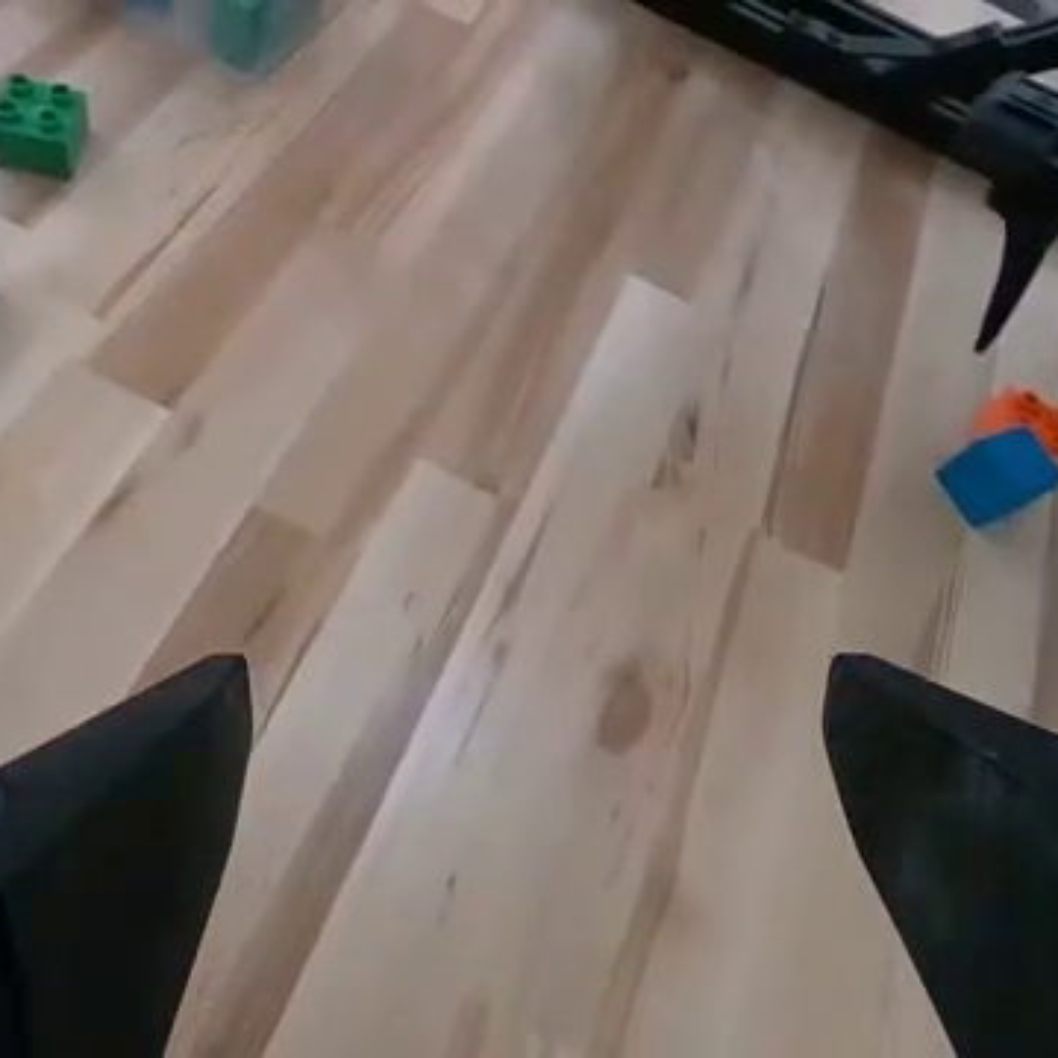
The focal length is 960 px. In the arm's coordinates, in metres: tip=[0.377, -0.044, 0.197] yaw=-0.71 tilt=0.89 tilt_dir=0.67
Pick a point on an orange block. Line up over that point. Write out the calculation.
Orange block: pixel (1015, 409)
Where the gripper would land: (343, 940)
Gap right in the picture ≈ 0.288 m
Gap up in the picture ≈ 0.226 m
Picture right, in the arm's axes = (cos(yaw), sin(yaw)) = (cos(-0.71), sin(-0.71)) = (0.758, -0.652)
Picture up, in the arm's axes = (-sin(yaw), cos(yaw)) = (0.652, 0.758)
Move = gap right * picture right + gap up * picture up = 0.288 * (0.758, -0.652) + 0.226 * (0.652, 0.758) = (0.366, -0.016) m
Target = tip + move = (0.377, -0.044) + (0.366, -0.016) = (0.743, -0.060) m
Distance to move = sqrt(0.366^2 + (-0.016)^2) = 0.366 m
Lined up already (within 0.02 m)? 0.366 >= 0.02, so no
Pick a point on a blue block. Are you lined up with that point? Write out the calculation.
Blue block: pixel (994, 480)
Where the gripper would land: (343, 940)
Gap right in the picture ≈ 0.266 m
Gap up in the picture ≈ 0.188 m
Picture right, in the arm's axes = (cos(yaw), sin(yaw)) = (cos(-0.71), sin(-0.71)) = (0.758, -0.652)
Picture up, in the arm's axes = (-sin(yaw), cos(yaw)) = (0.652, 0.758)
Move = gap right * picture right + gap up * picture up = 0.266 * (0.758, -0.652) + 0.188 * (0.652, 0.758) = (0.324, -0.031) m
Target = tip + move = (0.377, -0.044) + (0.324, -0.031) = (0.701, -0.075) m
Distance to move = sqrt(0.324^2 + (-0.031)^2) = 0.325 m
Lined up (within 0.02 m)? 0.325 >= 0.02, so no
